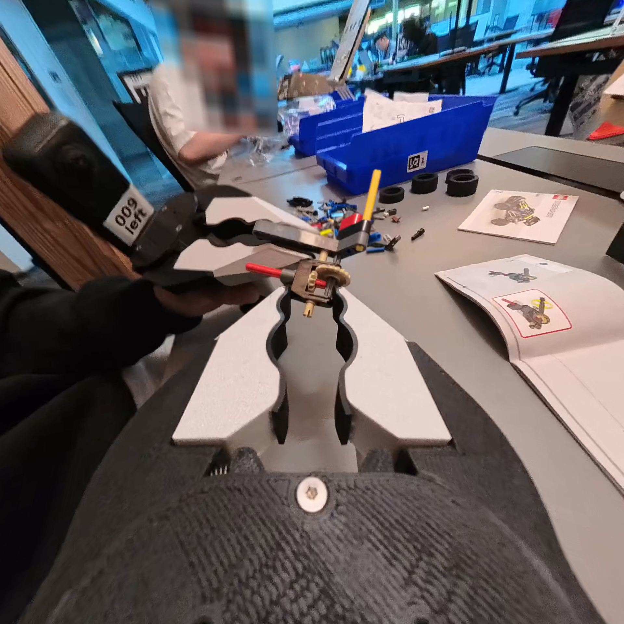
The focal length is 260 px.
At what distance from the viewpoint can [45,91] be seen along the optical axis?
128.38 inches

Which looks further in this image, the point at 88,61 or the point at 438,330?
the point at 88,61

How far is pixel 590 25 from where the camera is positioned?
2809mm

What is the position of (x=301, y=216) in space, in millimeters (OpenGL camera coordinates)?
(-19, 177, -487)

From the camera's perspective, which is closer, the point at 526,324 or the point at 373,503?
the point at 373,503

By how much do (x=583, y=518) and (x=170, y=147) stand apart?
4.269 ft

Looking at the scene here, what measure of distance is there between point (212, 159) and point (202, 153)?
0.073 meters

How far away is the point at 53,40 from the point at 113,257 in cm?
541.2

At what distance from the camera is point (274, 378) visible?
79 millimetres

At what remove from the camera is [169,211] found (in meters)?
0.215

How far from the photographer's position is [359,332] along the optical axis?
9.7 cm

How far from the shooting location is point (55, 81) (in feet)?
11.336

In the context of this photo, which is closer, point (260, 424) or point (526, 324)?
point (260, 424)

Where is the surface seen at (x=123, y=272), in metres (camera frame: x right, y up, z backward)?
(-0.556, 0.117, -0.770)

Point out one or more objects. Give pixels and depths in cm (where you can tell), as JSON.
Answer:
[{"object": "blue bin", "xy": [388, 155], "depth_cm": 47.8}, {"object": "seated person", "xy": [186, 132]}, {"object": "tan bevel gear", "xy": [337, 277], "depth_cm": 14.3}, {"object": "open instruction booklet", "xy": [557, 320], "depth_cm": 20.3}, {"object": "tan pin", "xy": [309, 309], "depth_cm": 14.0}, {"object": "black sleeve", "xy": [101, 320], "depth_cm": 25.8}]

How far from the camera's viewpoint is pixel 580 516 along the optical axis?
5.28 inches

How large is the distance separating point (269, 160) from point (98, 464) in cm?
92.3

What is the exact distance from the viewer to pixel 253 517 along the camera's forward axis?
0.047 meters
